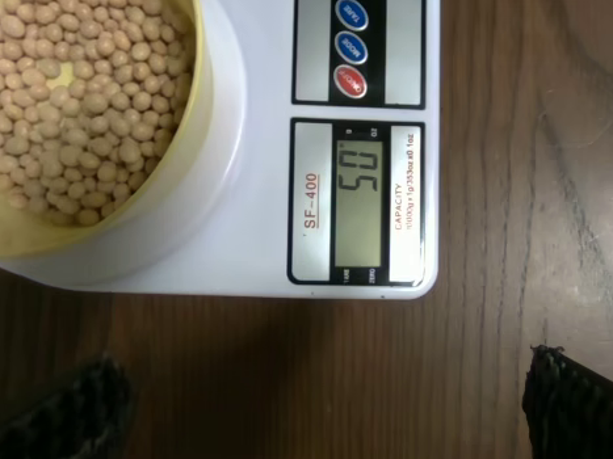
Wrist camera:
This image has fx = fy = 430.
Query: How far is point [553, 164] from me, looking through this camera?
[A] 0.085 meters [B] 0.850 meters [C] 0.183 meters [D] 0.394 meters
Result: [C] 0.183 meters
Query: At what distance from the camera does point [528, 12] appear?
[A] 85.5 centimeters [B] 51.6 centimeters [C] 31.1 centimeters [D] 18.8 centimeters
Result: [D] 18.8 centimeters
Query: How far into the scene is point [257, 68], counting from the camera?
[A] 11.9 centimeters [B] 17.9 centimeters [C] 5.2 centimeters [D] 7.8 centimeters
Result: [B] 17.9 centimeters
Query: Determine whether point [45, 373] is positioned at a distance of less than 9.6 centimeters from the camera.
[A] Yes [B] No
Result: [B] No
